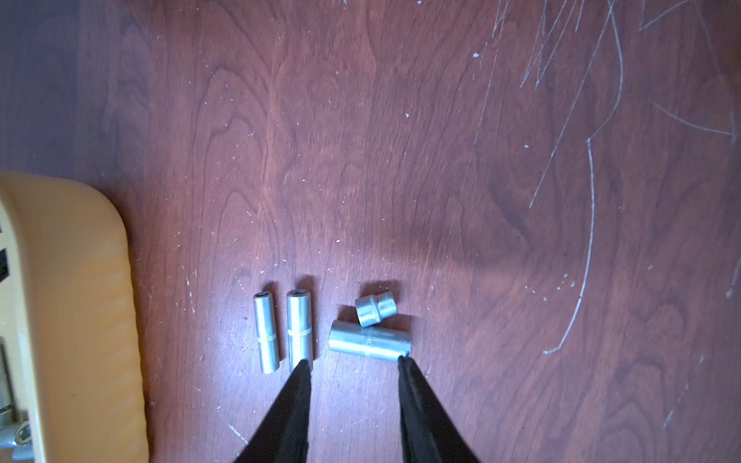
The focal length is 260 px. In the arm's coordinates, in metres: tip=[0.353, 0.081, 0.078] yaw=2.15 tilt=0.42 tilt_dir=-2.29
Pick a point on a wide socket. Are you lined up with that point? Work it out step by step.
Wide socket: pixel (369, 342)
Going straight down, the gripper lands at: (373, 319)
Error right in the image ~ -0.002 m
Error up in the image ~ -0.013 m
Image right, in the arm's axes = (cos(yaw), sin(yaw)) = (cos(2.15), sin(2.15)) = (-0.547, 0.837)
Image up, in the arm's axes = (-sin(yaw), cos(yaw)) = (-0.837, -0.547)
Move = error right * image right + error up * image up = -0.002 * (-0.547, 0.837) + (-0.013) * (-0.837, -0.547) = (0.012, 0.005) m
Goal = tip + move = (0.353, 0.081) + (0.012, 0.005) = (0.365, 0.086) m
Length of the move = sqrt(0.012**2 + 0.005**2) = 0.013 m
Lined up (within 0.02 m)? 0.013 < 0.02, so yes
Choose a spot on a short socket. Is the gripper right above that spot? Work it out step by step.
Short socket: pixel (376, 308)
Going straight down, the gripper lands at: (373, 319)
Error right in the image ~ 0.002 m
Error up in the image ~ 0.006 m
Image right, in the arm's axes = (cos(yaw), sin(yaw)) = (cos(2.15), sin(2.15)) = (-0.547, 0.837)
Image up, in the arm's axes = (-sin(yaw), cos(yaw)) = (-0.837, -0.547)
Move = error right * image right + error up * image up = 0.002 * (-0.547, 0.837) + 0.006 * (-0.837, -0.547) = (-0.006, -0.002) m
Goal = tip + move = (0.353, 0.081) + (-0.006, -0.002) = (0.347, 0.079) m
Length of the move = sqrt((-0.006)**2 + (-0.002)**2) = 0.006 m
Lined up (within 0.02 m)? 0.006 < 0.02, so yes
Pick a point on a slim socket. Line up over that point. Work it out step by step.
Slim socket: pixel (300, 325)
Going straight down, the gripper lands at: (373, 319)
Error right in the image ~ -0.044 m
Error up in the image ~ -0.007 m
Image right, in the arm's axes = (cos(yaw), sin(yaw)) = (cos(2.15), sin(2.15)) = (-0.547, 0.837)
Image up, in the arm's axes = (-sin(yaw), cos(yaw)) = (-0.837, -0.547)
Move = error right * image right + error up * image up = -0.044 * (-0.547, 0.837) + (-0.007) * (-0.837, -0.547) = (0.030, -0.033) m
Goal = tip + move = (0.353, 0.081) + (0.030, -0.033) = (0.383, 0.048) m
Length of the move = sqrt(0.030**2 + (-0.033)**2) = 0.045 m
Lined up to begin with (within 0.02 m)? 0.045 >= 0.02, so no
